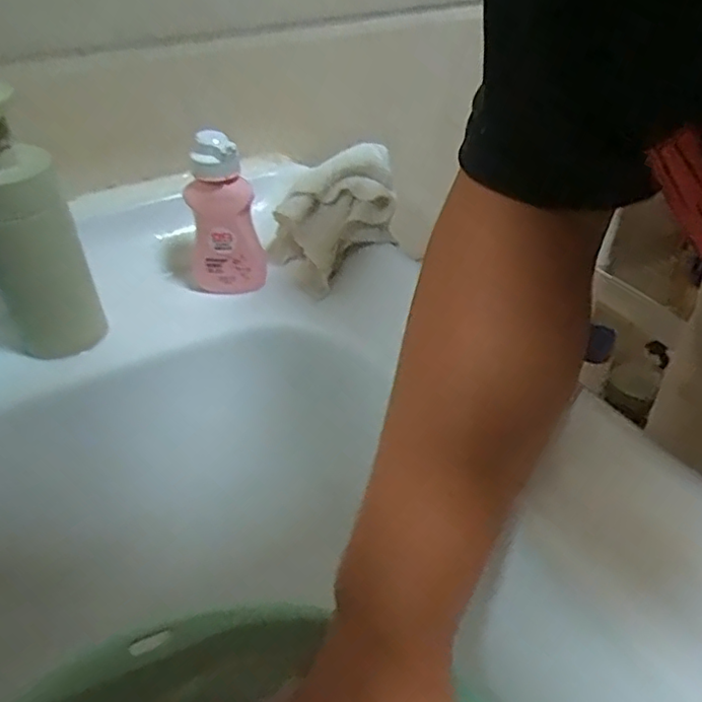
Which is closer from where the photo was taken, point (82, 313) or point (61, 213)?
point (61, 213)

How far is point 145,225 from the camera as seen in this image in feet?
1.455

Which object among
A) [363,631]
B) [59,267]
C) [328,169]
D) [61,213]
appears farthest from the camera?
[328,169]

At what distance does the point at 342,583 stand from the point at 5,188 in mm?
258

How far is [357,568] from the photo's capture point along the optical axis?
10.76 inches

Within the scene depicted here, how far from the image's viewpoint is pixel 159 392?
1.297ft

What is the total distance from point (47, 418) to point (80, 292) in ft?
0.400

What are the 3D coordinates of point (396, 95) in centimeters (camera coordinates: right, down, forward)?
(4.0, -22.4, 54.0)

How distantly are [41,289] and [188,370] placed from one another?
4.49 inches

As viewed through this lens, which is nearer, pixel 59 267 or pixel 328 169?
pixel 59 267

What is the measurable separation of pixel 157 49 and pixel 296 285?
7.83 inches

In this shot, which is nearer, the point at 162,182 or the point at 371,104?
the point at 162,182

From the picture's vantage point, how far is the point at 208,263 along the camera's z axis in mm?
424

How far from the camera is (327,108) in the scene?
49.8 centimetres

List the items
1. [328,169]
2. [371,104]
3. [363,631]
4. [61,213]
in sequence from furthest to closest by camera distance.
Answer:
[371,104]
[328,169]
[61,213]
[363,631]

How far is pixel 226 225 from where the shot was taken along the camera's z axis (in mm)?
405

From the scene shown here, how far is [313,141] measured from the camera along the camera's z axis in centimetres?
50.5

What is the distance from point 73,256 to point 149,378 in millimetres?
101

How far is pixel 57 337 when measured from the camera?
45.8 cm

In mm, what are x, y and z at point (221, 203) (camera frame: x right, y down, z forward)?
(-84, -96, 400)

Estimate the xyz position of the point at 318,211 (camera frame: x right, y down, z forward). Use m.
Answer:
(-0.024, -0.101, 0.447)

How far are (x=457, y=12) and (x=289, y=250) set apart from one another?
25.5 centimetres

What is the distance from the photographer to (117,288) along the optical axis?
1.332 ft
